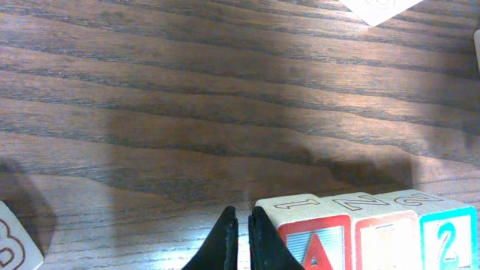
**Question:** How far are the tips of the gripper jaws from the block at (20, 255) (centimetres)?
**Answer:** 7.9 centimetres.

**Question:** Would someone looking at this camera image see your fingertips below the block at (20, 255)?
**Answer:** No.

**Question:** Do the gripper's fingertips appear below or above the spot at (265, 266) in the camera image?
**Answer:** Above.

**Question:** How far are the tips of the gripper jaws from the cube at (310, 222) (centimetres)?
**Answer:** 2.7 centimetres.

